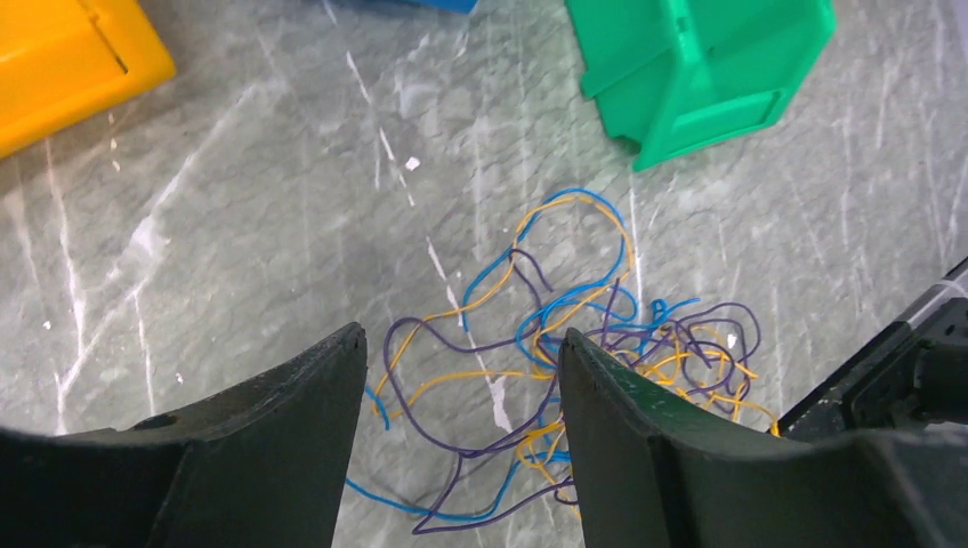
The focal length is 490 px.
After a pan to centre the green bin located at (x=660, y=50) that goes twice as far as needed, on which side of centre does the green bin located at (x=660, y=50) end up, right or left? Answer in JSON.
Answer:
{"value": "left"}
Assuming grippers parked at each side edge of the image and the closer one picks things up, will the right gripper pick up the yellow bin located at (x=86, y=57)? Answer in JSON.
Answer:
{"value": "no"}
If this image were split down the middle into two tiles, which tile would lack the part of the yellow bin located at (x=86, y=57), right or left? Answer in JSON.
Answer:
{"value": "right"}
